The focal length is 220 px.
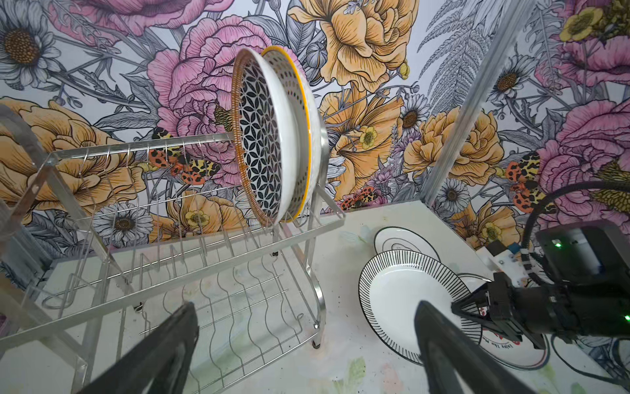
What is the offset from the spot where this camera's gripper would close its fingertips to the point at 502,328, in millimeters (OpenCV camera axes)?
(286, 137, 230)

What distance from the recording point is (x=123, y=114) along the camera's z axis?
1.451 ft

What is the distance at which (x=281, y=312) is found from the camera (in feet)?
1.604

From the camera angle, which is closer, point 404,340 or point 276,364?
point 404,340

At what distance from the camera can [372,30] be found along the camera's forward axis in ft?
1.673

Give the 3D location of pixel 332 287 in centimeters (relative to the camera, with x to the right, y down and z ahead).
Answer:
(6.2, 22.5, 54.7)

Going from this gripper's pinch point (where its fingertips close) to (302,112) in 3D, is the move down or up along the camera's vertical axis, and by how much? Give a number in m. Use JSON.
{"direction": "up", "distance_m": 0.120}

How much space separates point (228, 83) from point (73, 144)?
1.071 feet

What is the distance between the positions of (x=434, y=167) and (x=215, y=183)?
772 millimetres

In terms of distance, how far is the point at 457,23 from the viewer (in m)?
0.564

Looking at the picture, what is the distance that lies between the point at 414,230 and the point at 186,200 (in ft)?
2.296

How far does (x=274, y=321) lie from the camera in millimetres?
471

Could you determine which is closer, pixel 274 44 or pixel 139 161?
pixel 274 44

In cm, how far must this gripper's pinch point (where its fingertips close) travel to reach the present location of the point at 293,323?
43.6

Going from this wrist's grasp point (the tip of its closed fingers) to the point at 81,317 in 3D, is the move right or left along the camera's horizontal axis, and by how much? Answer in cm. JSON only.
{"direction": "left", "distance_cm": 15.6}

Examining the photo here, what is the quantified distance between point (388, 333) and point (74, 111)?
0.682 metres

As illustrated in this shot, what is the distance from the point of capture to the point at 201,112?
48.5cm

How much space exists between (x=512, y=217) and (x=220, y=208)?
0.852 metres

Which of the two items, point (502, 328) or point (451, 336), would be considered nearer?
point (451, 336)

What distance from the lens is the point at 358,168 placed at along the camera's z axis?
720 millimetres

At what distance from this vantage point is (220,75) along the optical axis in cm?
46.0

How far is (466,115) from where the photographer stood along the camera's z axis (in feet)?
2.381

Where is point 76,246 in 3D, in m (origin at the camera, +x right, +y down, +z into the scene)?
(-0.576, 0.132, 0.554)

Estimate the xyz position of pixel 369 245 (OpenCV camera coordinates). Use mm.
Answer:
(187, 156, 668)

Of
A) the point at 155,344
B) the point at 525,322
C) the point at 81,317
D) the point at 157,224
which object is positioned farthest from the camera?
the point at 157,224

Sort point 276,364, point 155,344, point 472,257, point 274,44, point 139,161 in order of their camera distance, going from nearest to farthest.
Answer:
point 155,344, point 276,364, point 274,44, point 139,161, point 472,257

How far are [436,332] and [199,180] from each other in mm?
586
